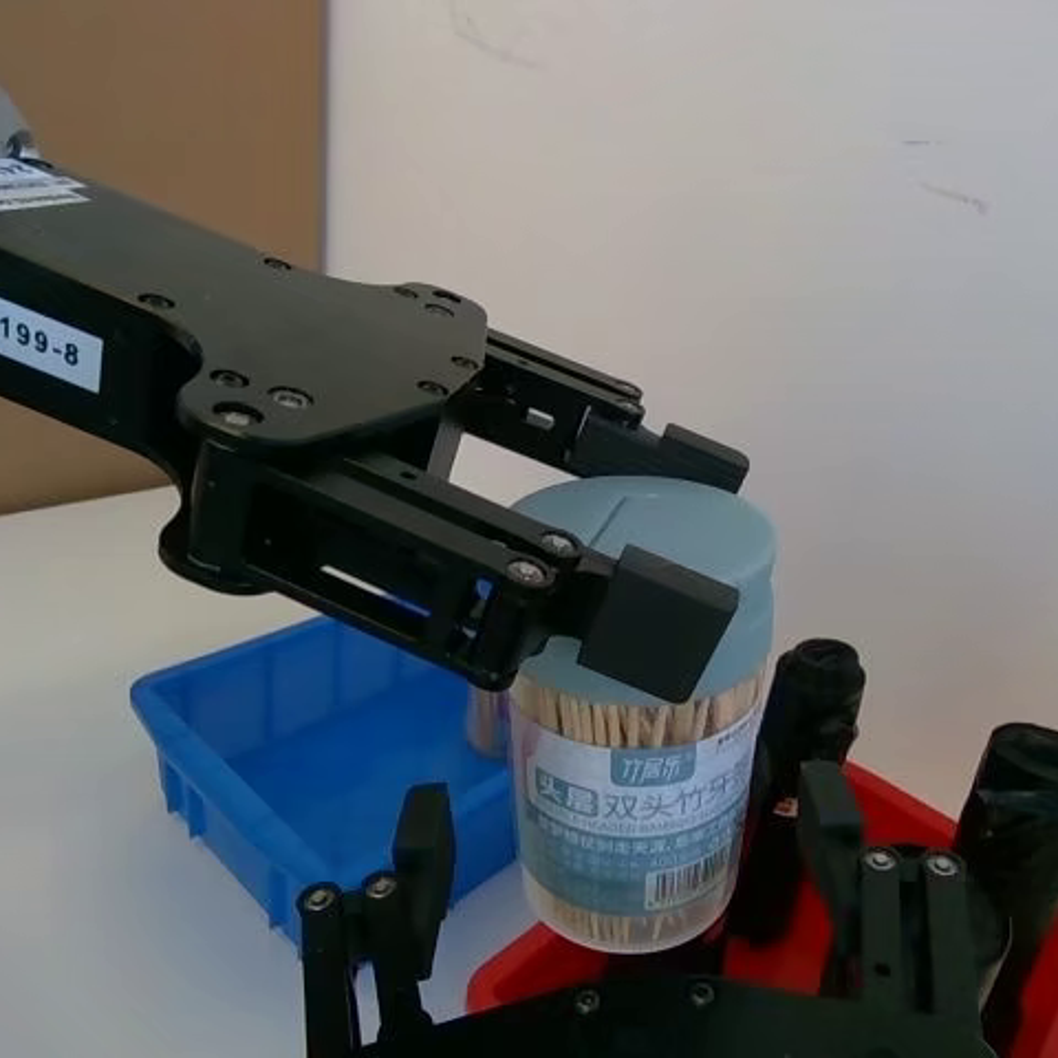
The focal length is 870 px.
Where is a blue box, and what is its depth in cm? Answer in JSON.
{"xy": [296, 732], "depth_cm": 50.9}
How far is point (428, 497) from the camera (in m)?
0.119
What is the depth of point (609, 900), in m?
0.159
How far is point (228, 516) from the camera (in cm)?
11.3
